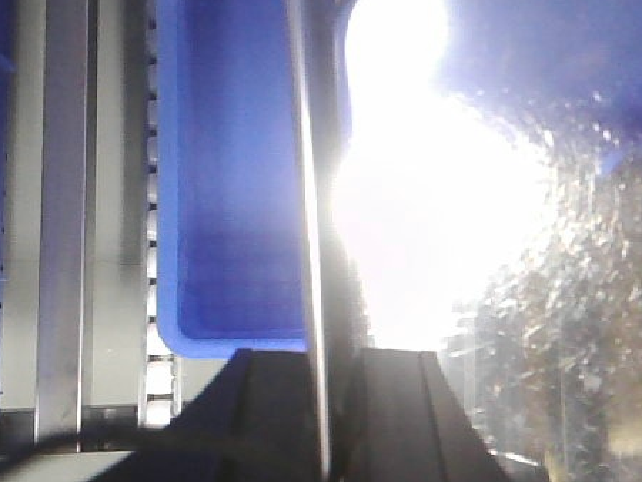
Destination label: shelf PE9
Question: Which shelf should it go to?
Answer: Shelf PE9

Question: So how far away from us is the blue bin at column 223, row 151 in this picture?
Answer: 691 millimeters

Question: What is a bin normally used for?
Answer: Holding and carrying items

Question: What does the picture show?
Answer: A dark gripper is over a blue bin beside a metal rail and a row of small white rollers, with a shiny, glare-covered surface on the right.

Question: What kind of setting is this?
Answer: Looks like a conveyor or sorting area

